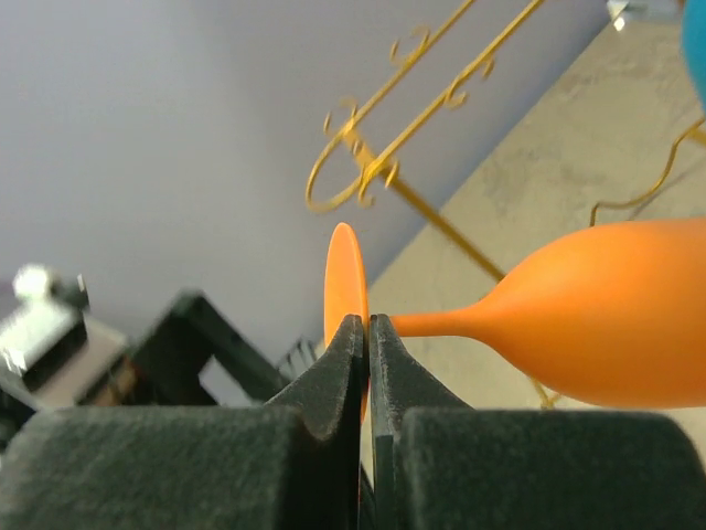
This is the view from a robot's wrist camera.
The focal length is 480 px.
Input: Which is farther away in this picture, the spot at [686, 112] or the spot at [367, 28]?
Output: the spot at [367, 28]
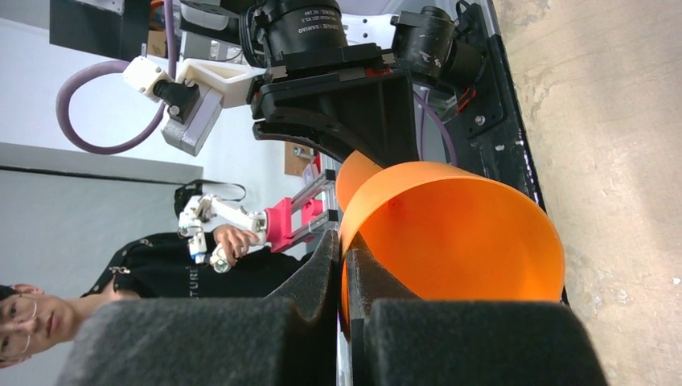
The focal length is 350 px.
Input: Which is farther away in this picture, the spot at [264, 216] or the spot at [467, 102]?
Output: the spot at [264, 216]
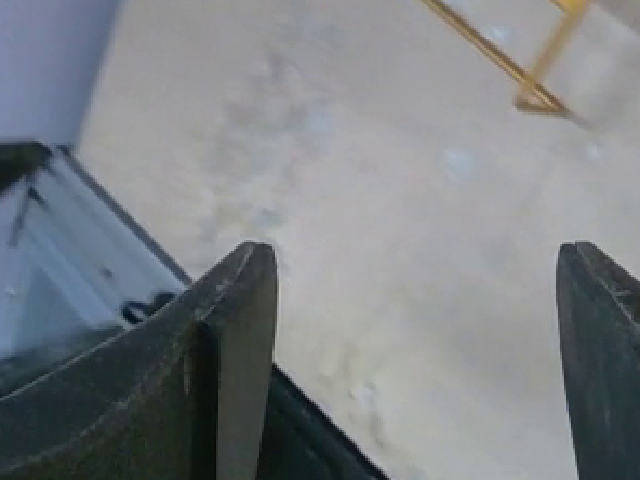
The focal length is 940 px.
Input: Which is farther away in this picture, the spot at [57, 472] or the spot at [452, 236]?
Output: the spot at [452, 236]
